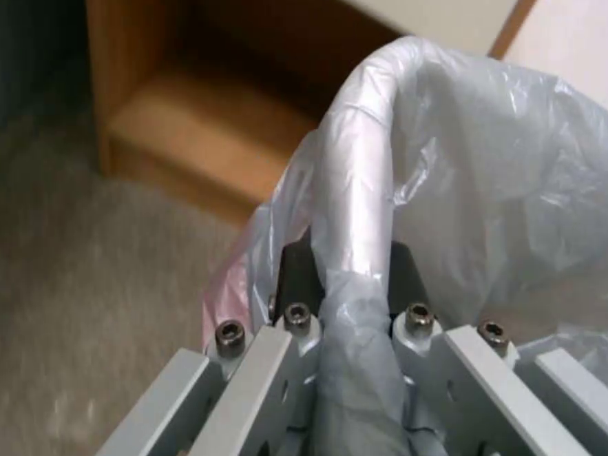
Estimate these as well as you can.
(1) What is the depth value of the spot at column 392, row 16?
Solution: 29.7 centimetres
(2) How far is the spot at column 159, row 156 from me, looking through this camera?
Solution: 43.0 centimetres
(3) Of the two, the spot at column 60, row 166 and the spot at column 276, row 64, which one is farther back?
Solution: the spot at column 276, row 64
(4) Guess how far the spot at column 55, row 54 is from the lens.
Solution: 48.8 centimetres
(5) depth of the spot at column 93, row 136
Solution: 48.2 centimetres
